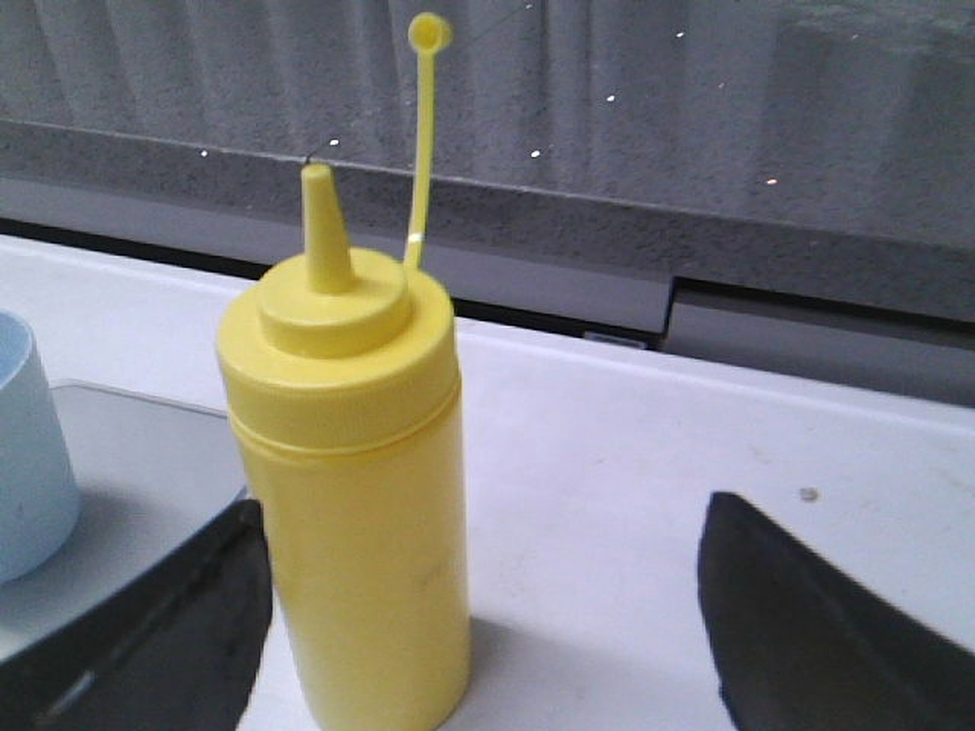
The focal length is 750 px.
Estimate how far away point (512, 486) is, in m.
0.365
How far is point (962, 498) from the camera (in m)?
0.355
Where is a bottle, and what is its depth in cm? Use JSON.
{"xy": [337, 351], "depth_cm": 17.7}
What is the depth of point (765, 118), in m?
0.502
